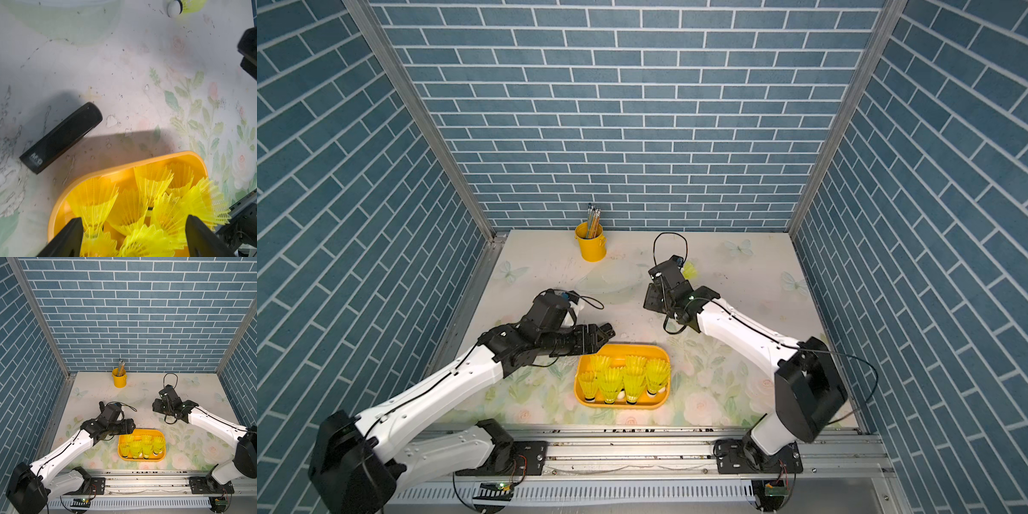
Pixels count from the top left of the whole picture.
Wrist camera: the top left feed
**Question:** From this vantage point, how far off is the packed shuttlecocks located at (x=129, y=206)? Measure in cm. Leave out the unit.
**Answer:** 22.3

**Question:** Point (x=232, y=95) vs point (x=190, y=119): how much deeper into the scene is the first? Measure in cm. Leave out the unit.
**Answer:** 9.6

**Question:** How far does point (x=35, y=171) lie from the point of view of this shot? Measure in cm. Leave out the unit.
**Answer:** 16.2

